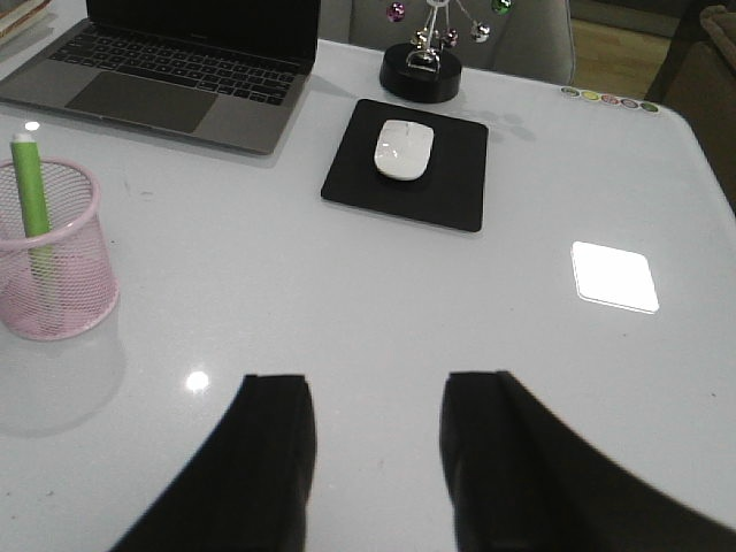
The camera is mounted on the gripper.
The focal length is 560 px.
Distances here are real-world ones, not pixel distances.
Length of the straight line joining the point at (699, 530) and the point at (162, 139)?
Around 60 cm
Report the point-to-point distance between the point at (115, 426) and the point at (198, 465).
Around 33 cm
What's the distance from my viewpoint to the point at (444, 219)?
Around 56 cm
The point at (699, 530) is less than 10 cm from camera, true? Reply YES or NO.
YES
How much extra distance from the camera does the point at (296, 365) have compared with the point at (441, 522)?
Around 7 cm
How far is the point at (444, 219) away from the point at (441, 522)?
Around 29 cm
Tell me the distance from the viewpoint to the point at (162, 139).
Around 59 cm
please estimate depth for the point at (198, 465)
Around 8 cm
